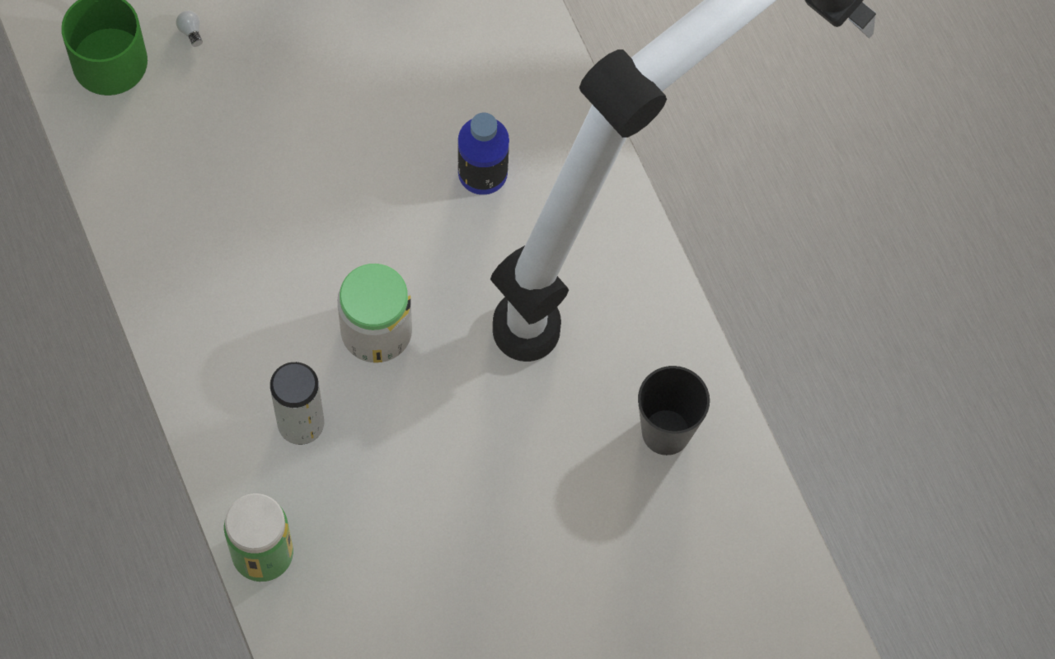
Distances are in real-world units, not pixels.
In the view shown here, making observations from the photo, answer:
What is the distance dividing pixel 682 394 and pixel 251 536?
0.510 metres

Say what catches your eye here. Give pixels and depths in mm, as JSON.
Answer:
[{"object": "jar", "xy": [258, 537], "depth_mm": 2746}, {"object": "can", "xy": [297, 403], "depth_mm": 2790}]

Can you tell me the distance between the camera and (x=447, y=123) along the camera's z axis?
10.047ft

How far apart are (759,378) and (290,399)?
129.0 cm

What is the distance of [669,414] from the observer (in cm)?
293.3

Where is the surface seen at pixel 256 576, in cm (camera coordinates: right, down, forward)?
(-29.6, 27.0, 282.8)

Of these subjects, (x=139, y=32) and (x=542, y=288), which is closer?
(x=542, y=288)

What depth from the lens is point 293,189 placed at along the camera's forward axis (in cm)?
302.6

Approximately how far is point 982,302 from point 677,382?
4.062ft

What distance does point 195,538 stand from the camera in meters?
3.815

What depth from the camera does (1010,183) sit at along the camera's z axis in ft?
13.308

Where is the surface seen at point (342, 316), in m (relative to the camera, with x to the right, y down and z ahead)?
(-0.205, -0.014, 2.868)

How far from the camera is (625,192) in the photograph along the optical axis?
9.960 ft

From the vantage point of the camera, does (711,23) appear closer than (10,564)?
Yes

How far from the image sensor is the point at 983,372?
3941 millimetres

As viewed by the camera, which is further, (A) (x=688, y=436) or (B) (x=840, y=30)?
(B) (x=840, y=30)

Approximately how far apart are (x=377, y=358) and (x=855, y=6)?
0.665 metres

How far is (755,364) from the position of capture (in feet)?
12.914
